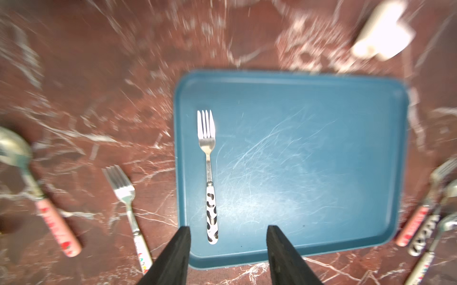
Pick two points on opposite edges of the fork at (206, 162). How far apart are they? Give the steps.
Physical span ≈ 18.0 cm
Edges: (205, 110), (209, 243)
Span in pixels = √((209 − 205)² + (243 − 110)²) = 133 px
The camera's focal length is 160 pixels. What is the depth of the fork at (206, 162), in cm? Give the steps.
Distance from the camera = focal length × physical span ÷ span in pixels = 160 × 18.0 ÷ 133 = 21.7 cm
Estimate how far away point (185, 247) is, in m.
0.09
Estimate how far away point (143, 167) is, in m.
0.23
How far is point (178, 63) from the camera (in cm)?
22.0
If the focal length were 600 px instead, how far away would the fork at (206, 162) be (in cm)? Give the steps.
Distance from the camera = focal length × physical span ÷ span in pixels = 600 × 18.0 ÷ 133 = 81.2 cm
